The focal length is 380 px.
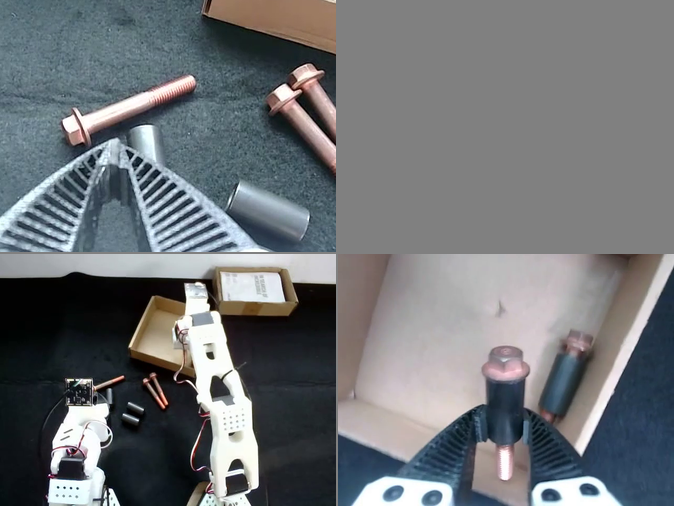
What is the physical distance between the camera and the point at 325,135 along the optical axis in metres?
0.20

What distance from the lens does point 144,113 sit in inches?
7.54

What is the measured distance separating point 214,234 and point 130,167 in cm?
3.7

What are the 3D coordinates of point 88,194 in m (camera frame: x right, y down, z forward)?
(-0.022, 0.019, 0.105)

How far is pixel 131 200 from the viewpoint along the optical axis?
0.367 feet

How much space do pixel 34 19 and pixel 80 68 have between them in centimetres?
3.9

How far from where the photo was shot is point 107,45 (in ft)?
0.66

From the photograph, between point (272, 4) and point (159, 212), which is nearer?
point (159, 212)

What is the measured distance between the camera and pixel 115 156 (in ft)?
0.41

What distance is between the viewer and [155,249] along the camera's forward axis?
0.09 m

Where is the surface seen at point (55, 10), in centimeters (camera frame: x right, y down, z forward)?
(-6.2, -6.3, 20.4)

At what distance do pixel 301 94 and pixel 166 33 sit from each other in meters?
0.08

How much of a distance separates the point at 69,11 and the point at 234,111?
0.344 ft

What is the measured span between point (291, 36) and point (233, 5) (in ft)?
0.12

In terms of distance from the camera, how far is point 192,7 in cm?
22.5

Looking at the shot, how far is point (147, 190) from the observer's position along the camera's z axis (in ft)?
0.35

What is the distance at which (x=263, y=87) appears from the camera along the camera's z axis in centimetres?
21.0

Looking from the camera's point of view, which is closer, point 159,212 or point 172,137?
point 159,212

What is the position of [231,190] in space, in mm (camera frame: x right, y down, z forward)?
(30, 30, 183)

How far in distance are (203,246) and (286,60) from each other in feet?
0.51
